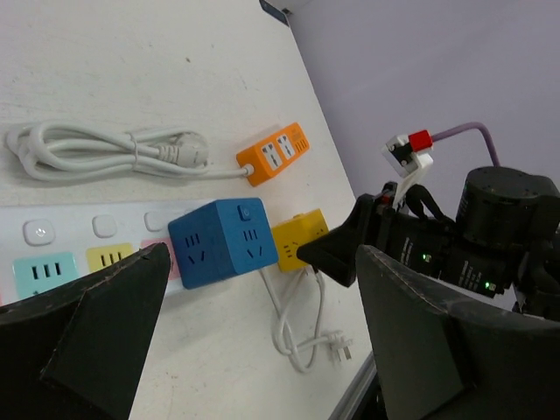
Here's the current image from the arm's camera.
the spot at <38, 334> vs the spot at <330, 372> nearer - The spot at <38, 334>.
measured distance the blue cube @ <223, 241> to the spot at <330, 372> - 307mm.
the spot at <178, 387> distance from the spot at <332, 44> - 754mm.
depth at the spot at <458, 192> - 679mm.
the blue cube @ <223, 241> distance from lens - 252mm.
farther item, the spot at <178, 387> vs the spot at <332, 44> - The spot at <332, 44>.
range to the spot at <463, 84> - 655mm.
the spot at <99, 32> distance to camera - 330mm.
